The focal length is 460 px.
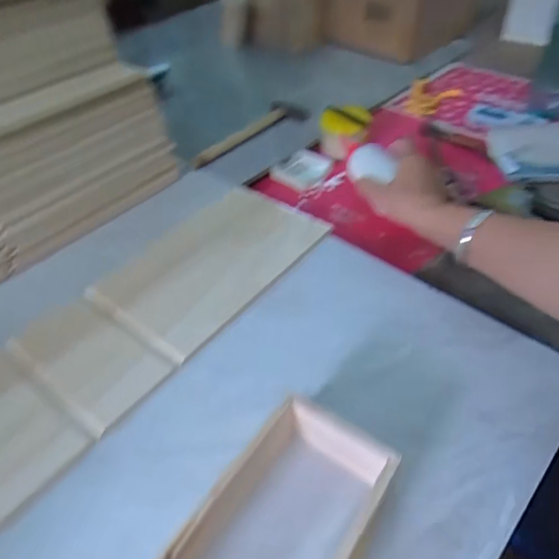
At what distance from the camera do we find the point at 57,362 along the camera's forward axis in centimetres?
47.2

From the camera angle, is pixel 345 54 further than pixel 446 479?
Yes

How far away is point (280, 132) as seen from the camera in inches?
31.99

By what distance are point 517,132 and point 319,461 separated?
698 mm

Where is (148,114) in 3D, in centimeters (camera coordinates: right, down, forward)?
(-18.1, -22.9, 64.2)

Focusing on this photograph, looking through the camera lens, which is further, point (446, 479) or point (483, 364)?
point (483, 364)

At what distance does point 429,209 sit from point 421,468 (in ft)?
0.883

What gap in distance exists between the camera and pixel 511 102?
90.8cm

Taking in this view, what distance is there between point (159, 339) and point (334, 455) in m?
0.225

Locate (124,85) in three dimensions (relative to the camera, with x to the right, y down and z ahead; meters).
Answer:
(-0.199, -0.250, 0.596)

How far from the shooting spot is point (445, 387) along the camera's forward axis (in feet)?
1.467

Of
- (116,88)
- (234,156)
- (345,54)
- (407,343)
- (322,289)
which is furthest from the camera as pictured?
(345,54)

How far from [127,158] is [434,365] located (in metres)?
0.486

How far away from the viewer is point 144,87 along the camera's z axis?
2.026 ft

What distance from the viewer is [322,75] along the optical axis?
1.061m

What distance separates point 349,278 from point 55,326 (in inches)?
13.04

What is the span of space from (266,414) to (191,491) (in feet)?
0.303

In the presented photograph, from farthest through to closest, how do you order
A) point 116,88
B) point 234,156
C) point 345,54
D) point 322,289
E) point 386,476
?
point 345,54 → point 234,156 → point 116,88 → point 322,289 → point 386,476

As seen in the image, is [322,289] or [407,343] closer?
[407,343]

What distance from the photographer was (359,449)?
354 mm

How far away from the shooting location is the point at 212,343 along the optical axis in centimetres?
48.8

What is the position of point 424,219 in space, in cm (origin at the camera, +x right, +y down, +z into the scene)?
(16.0, -6.6, 51.1)

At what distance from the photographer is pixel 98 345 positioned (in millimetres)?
483
